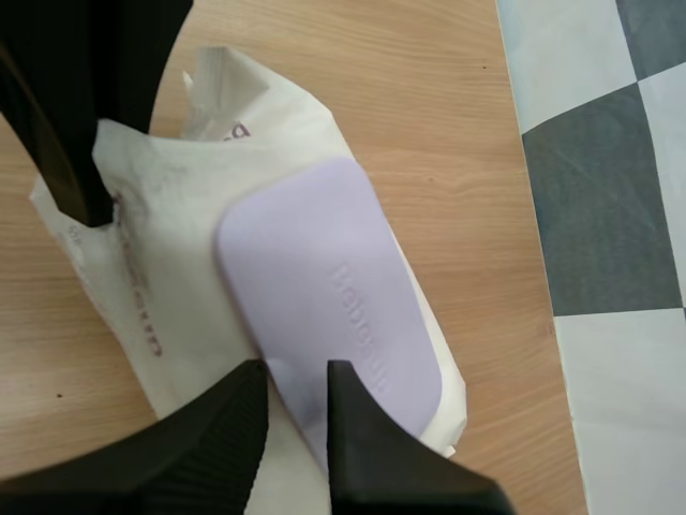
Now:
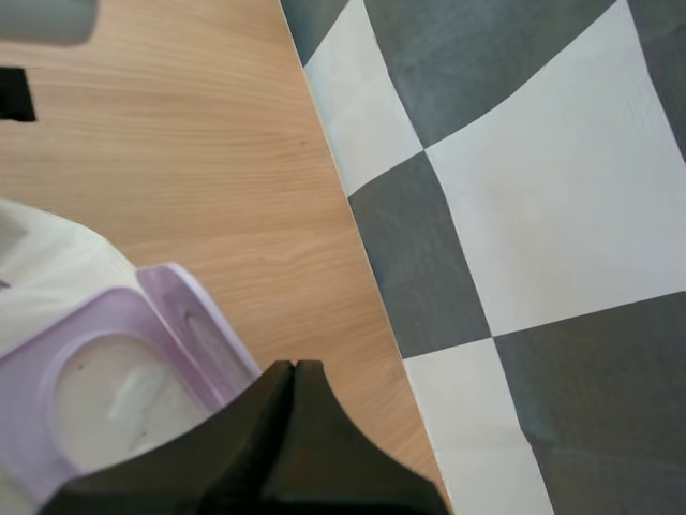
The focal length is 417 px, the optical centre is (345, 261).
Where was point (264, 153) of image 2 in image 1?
[445, 73]
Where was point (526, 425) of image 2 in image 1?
out of view
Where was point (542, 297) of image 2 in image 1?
out of view
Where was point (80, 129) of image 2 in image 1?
[285, 20]
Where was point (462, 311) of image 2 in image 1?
[646, 273]
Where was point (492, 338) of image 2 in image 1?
[682, 308]
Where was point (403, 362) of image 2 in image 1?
[554, 319]
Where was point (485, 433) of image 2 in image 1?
[645, 412]
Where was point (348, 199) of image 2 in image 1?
[522, 136]
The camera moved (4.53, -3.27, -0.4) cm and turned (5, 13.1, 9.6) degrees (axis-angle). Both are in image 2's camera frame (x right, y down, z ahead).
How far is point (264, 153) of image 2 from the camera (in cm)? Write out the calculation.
In image 1: (445, 73)
Lens distortion: small
Corrected for the turn = (445, 73) rotated by (-5, -13.1, -9.6) degrees = (319, 113)
Disparity in x = 319 − 264 = 55 px
Pixels from centre = 319 − 345 = -26 px
Depth = (focal length × move right − pixels from centre × move ahead) ÷ disparity = (417 × 4.53 − (-26) × (-0.4)) ÷ 55 = (1889.01 − 10.4) ÷ 55 = 1878.61 ÷ 55 = 34.2 cm
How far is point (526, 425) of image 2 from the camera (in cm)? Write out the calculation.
In image 1: out of view, so can't triangulate
Depth by eye ≈ 28.5 cm
